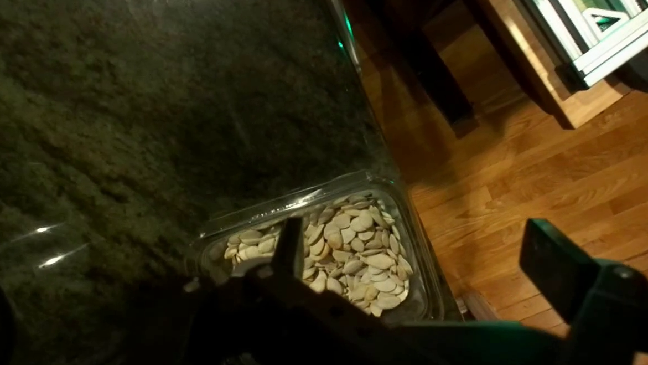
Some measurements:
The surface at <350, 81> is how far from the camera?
35.7 centimetres
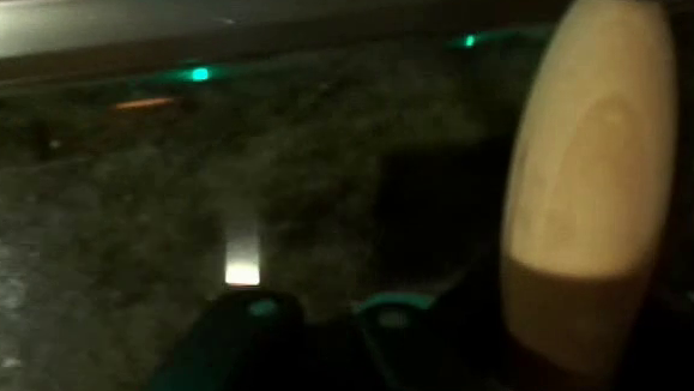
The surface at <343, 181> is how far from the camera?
18.8 centimetres
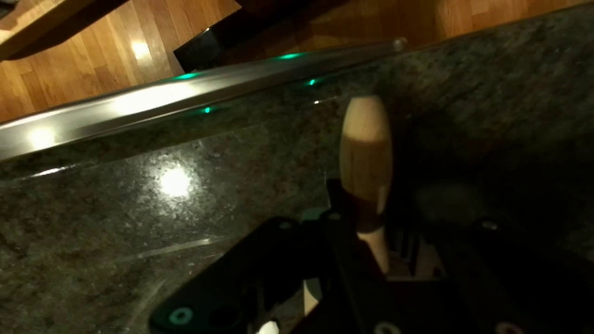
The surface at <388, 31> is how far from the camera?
104.1 centimetres
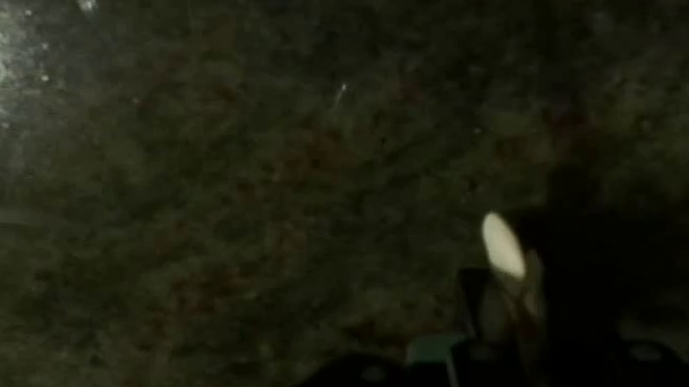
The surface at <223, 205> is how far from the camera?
19.6 centimetres
